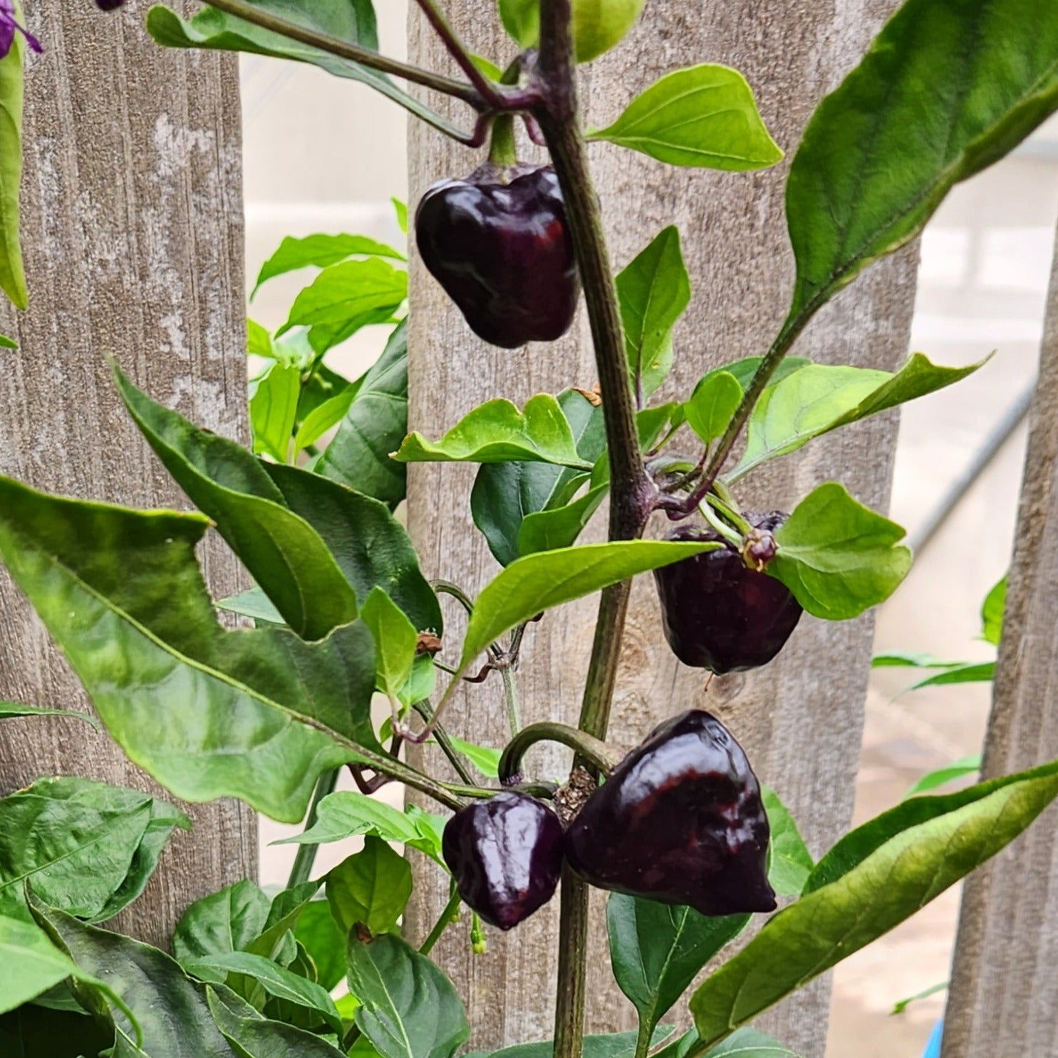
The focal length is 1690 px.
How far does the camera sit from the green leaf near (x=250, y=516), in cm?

~37.5 cm

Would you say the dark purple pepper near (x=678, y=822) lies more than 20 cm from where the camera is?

Yes

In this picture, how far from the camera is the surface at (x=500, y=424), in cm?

~49.8 cm

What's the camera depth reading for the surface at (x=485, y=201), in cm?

~42.8 cm

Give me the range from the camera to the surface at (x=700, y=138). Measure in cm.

~44.7 cm

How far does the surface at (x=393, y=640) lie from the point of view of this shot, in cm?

~44.0 cm

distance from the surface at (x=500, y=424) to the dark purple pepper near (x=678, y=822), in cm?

~14.1 cm

